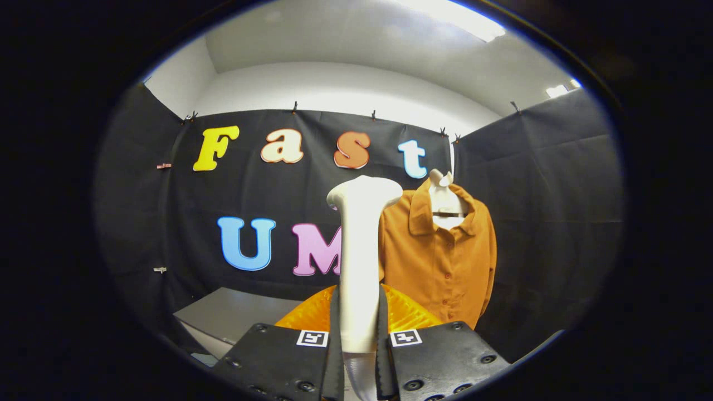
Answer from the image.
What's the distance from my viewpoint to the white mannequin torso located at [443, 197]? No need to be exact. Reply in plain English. About 48 cm.
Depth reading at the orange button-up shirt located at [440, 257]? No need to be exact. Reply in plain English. Somewhere near 42 cm.
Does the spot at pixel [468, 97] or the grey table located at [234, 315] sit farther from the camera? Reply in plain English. I think the spot at pixel [468, 97].
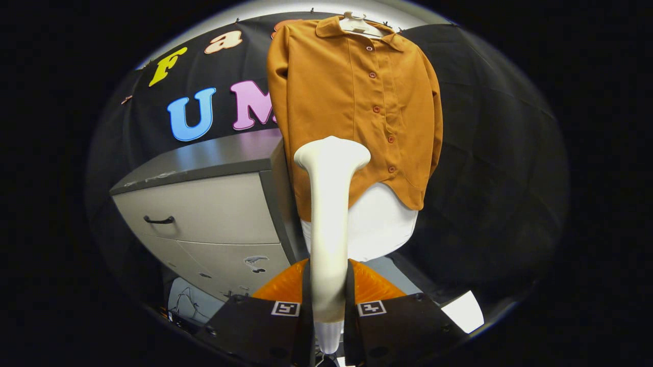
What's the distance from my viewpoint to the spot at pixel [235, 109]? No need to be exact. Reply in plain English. About 65 cm.
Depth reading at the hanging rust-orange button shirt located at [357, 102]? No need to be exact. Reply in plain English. Somewhere near 30 cm.
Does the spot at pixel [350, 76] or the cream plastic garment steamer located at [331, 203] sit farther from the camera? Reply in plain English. I think the spot at pixel [350, 76].
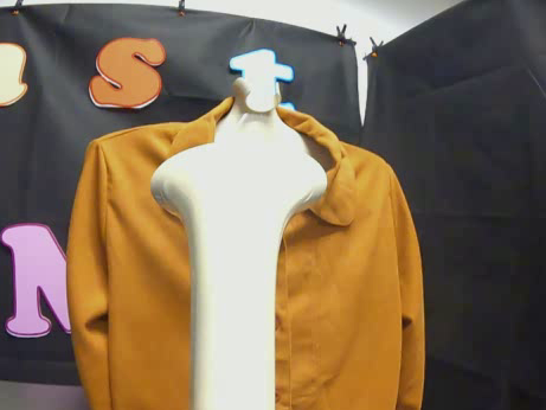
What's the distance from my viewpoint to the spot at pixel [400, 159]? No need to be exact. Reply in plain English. About 111 cm.
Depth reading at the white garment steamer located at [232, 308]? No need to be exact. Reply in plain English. Somewhere near 13 cm.
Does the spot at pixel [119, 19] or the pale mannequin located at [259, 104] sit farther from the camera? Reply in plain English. I think the spot at pixel [119, 19].
